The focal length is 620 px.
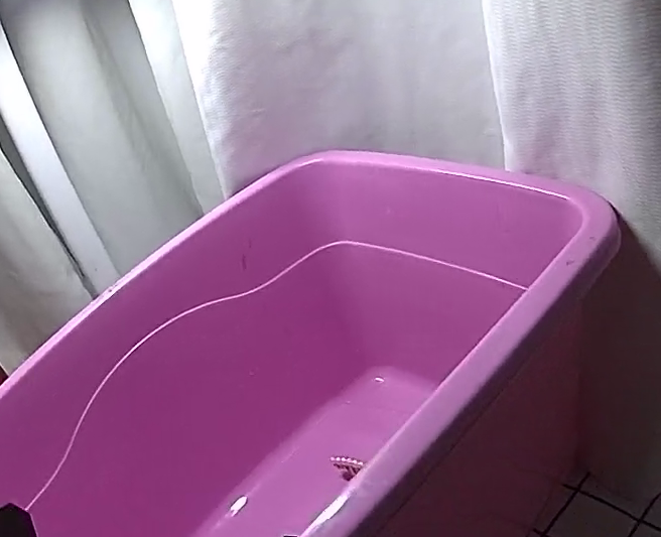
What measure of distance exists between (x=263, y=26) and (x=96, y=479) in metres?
0.30

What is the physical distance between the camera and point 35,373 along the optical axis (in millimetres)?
342

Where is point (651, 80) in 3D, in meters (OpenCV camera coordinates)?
(0.115, -0.078, 0.207)

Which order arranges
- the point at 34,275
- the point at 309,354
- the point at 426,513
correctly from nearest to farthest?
the point at 426,513, the point at 309,354, the point at 34,275

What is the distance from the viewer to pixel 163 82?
516 millimetres

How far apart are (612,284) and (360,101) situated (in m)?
0.22

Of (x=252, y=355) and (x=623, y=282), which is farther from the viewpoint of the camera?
(x=252, y=355)

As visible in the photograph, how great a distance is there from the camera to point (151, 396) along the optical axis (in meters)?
0.39

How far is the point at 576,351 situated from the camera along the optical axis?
1.009ft

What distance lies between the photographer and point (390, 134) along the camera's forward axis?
1.399 feet

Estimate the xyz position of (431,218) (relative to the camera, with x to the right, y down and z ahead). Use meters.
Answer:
(0.061, -0.031, 0.378)

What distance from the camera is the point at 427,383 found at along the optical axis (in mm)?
464

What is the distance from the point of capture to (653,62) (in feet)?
0.66

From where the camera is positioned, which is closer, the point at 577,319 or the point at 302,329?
the point at 577,319

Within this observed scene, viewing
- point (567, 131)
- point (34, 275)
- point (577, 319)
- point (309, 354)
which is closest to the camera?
point (567, 131)

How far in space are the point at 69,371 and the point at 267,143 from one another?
19.7 cm

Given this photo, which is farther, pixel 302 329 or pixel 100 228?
pixel 100 228

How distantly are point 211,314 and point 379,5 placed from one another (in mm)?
228

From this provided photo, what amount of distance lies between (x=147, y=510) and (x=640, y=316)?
0.34 m

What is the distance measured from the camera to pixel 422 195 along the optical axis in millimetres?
374

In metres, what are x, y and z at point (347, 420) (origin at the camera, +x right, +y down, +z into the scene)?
(0.012, 0.117, 0.472)

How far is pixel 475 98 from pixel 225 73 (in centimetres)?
16.0

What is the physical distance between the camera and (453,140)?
407 mm
